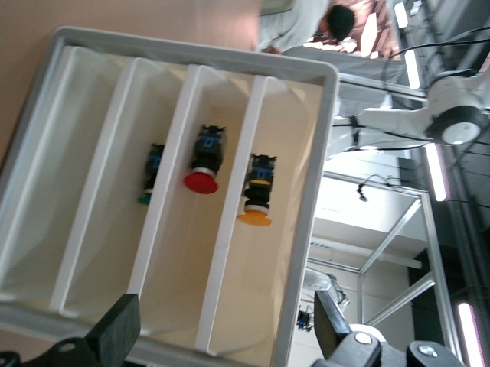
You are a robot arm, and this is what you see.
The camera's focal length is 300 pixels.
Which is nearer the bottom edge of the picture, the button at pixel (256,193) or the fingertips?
The fingertips are closer to the bottom edge than the button at pixel (256,193).
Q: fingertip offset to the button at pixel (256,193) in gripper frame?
0.8 in to the right, 1.6 in up and 6.7 in forward from the fingertips.
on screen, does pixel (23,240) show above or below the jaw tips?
In the photo, pixel (23,240) is above the jaw tips.
